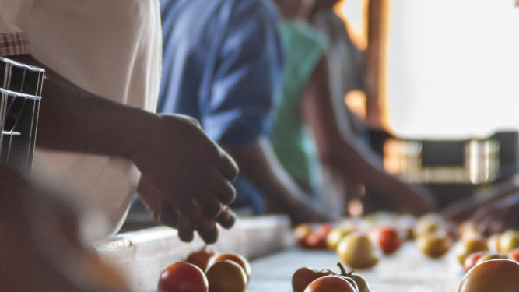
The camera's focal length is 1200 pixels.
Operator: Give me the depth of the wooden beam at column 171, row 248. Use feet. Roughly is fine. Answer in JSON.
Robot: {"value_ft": 5}
